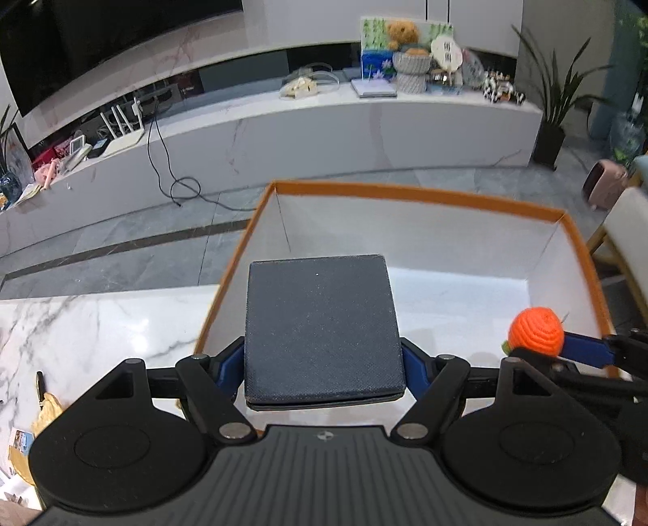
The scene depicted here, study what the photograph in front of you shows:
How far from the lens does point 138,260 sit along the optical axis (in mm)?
938

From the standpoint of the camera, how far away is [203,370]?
0.088 meters

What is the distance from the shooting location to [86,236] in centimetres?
104.1

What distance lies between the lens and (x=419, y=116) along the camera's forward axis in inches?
38.59

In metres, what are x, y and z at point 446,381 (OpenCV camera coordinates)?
(0.037, 0.033, 0.083)

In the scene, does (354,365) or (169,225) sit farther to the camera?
(169,225)

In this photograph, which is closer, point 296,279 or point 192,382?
point 192,382

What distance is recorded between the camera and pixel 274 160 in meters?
1.030

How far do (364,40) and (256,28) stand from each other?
40.0cm

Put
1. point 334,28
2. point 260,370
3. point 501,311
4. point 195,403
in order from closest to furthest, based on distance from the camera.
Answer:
point 195,403
point 260,370
point 501,311
point 334,28

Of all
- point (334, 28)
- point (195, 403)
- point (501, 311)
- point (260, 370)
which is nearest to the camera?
point (195, 403)

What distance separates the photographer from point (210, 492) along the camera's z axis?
4.0cm

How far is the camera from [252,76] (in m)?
1.021

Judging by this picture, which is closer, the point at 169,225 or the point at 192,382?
the point at 192,382

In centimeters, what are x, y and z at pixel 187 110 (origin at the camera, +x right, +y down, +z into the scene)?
(-56.5, -66.6, 103.1)

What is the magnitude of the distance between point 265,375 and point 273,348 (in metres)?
0.012

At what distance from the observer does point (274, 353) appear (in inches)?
4.63

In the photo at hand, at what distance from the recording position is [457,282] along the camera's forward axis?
0.324 metres

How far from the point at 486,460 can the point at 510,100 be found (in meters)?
1.402

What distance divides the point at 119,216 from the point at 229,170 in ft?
1.832

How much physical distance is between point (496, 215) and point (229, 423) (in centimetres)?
29.8

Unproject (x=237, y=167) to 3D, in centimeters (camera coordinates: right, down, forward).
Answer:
(-31.3, -37.8, 101.9)

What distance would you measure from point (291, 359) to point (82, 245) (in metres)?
1.390
